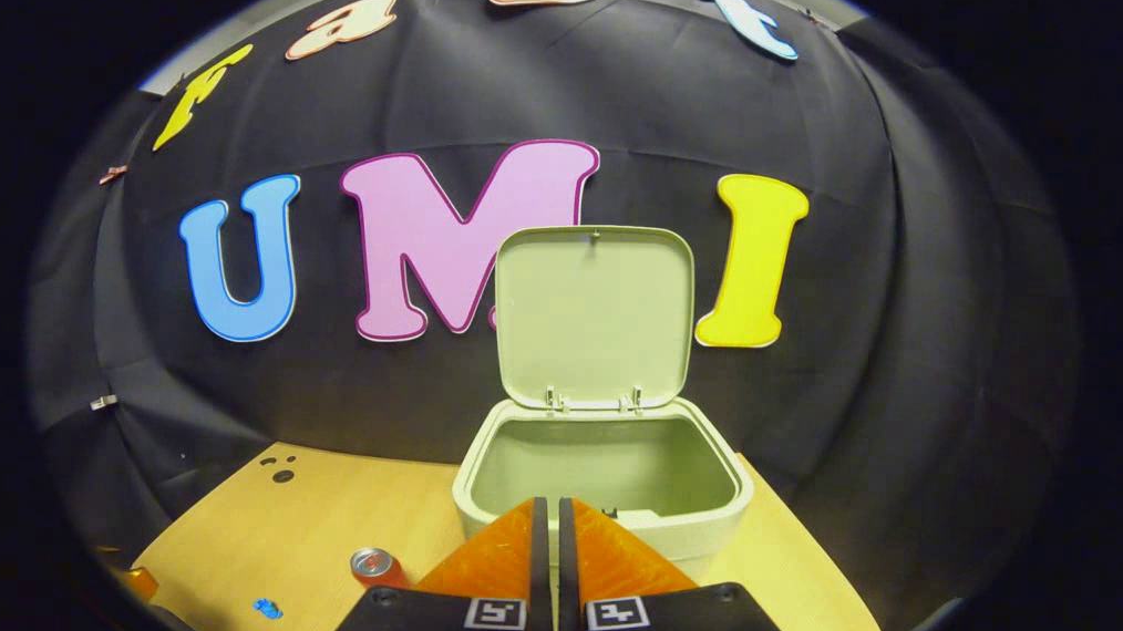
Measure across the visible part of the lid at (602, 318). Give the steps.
Real size ≈ 17.9 cm
Edges: (496, 318), (691, 318)
Apparent size = 691 − 496 = 195 px
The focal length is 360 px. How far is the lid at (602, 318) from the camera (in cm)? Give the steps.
Depth = focal length × real size ÷ apparent size = 360 × 17.9 ÷ 195 = 33.0 cm
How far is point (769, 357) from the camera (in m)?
0.50
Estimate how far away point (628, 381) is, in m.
0.33
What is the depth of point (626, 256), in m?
0.29
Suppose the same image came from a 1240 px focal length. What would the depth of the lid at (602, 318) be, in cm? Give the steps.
Depth = focal length × real size ÷ apparent size = 1240 × 17.9 ÷ 195 = 113.8 cm
